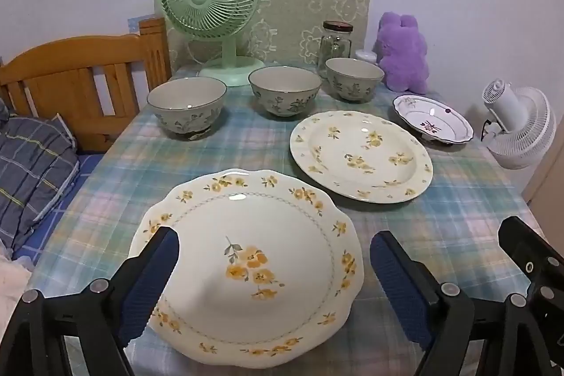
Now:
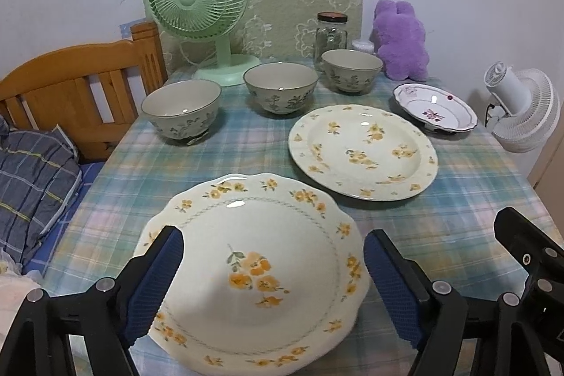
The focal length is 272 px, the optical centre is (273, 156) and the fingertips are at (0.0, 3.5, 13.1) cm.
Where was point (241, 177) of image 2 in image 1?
[242, 172]
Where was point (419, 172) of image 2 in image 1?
[415, 178]
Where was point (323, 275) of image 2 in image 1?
[318, 270]
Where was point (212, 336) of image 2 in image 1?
[207, 324]
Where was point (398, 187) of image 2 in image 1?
[393, 191]
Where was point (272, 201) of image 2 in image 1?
[271, 197]
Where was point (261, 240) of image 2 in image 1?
[258, 234]
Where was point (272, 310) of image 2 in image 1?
[267, 302]
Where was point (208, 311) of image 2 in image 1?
[204, 300]
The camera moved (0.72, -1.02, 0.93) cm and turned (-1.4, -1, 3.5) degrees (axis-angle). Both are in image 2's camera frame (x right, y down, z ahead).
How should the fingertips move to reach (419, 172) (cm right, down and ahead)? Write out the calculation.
Same point in image 1: (415, 178)
Lens distortion: too large to triangulate
Depth by eye: about 30.3 cm
Right of the camera: about 18.3 cm
Down from the camera: about 2.0 cm
From the fingertips = (right, down, depth) - fingertips = (18.3, 2.0, 30.3) - (0.0, 3.5, 13.1) = (18.3, -1.5, 17.2) cm
Is that point where the fingertips would close? no
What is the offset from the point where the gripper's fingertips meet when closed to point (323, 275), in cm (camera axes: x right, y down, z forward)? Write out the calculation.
Same point in image 1: (318, 270)
Lens distortion: too large to triangulate
Depth by eye: about 23.0 cm
Right of the camera: about 4.7 cm
Down from the camera: about 10.9 cm
From the fingertips = (right, down, depth) - fingertips = (4.7, 10.9, 23.0) - (0.0, 3.5, 13.1) = (4.7, 7.4, 9.9) cm
Is that point where the fingertips would close? no
